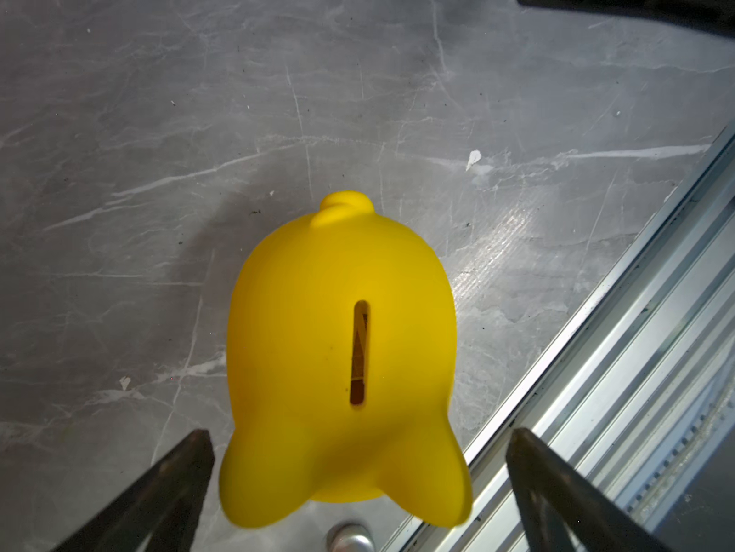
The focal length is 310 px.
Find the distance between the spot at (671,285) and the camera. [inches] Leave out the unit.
9
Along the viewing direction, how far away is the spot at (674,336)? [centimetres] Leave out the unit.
23
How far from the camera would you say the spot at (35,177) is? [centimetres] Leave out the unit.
16
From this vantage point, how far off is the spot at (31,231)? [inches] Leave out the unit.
7
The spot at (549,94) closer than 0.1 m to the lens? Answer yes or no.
no
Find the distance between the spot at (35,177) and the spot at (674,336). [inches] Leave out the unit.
17
